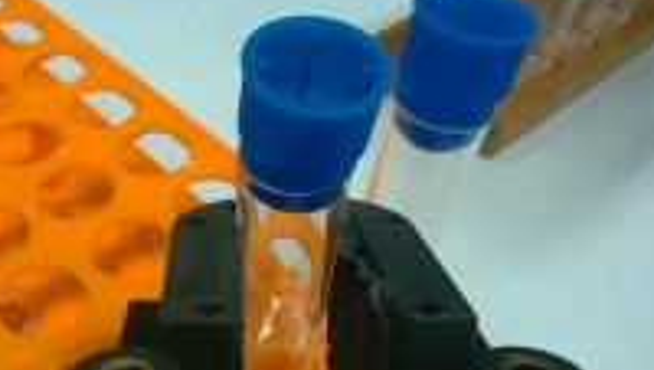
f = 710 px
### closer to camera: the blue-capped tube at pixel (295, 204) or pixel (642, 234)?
the blue-capped tube at pixel (295, 204)

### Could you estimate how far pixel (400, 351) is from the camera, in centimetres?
7.6 cm

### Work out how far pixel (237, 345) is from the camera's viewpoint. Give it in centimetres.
7.4 cm

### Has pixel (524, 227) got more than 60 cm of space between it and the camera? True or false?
false

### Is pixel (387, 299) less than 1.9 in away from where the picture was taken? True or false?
false

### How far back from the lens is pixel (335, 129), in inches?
2.7 in

